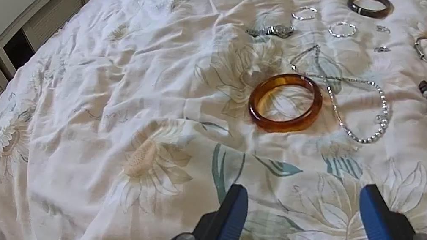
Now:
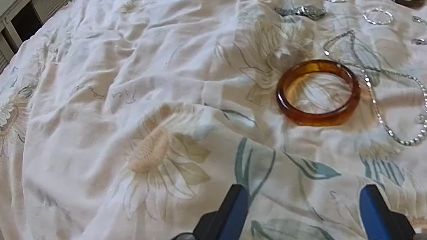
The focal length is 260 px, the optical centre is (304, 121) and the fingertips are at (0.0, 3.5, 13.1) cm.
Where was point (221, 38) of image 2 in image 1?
[200, 60]
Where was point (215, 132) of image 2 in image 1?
[195, 140]
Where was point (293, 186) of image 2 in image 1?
[261, 183]
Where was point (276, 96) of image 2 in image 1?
[248, 109]
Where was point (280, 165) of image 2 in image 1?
[249, 165]
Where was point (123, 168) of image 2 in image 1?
[119, 175]
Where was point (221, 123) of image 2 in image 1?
[200, 133]
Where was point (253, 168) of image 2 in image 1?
[226, 168]
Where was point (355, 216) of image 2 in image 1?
[317, 206]
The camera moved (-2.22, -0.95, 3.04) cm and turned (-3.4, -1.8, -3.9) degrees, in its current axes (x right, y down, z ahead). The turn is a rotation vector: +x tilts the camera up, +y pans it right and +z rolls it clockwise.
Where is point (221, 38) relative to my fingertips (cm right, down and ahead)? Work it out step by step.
Match in image 1: (200, 60)
Lens distortion: too large to triangulate
Depth by eye ≈ 24.7 cm
Right of the camera ≈ -8.5 cm
Down from the camera ≈ -8.5 cm
From the fingertips = (right, down, depth) - fingertips = (-8.5, -8.5, 24.7) - (0.0, 3.5, 13.1) = (-8.5, -12.0, 11.6) cm
Between the fingers? no
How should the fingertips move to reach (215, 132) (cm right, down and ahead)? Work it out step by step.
Match in image 1: (195, 140)
Lens distortion: small
Corrected for the turn = (195, 140) rotated by (3.4, 1.8, 3.9) degrees = (204, 117)
Parallax in y = 117 - 132 = -15 px
Pixels from centre = 117 - 121 = -4 px
Depth = (focal length * move down - pixels from centre * move ahead) / parallax = (260 * (-0.95) - (-4) * 3.04) / (-15) = (-247 - (-12.16)) / (-15) = -234.84 / (-15) = 15.7 cm
Right of the camera ≈ -5.6 cm
Down from the camera ≈ 0.6 cm
From the fingertips = (right, down, depth) - fingertips = (-5.6, 0.6, 15.7) - (0.0, 3.5, 13.1) = (-5.6, -2.9, 2.6) cm
Between the fingers? no
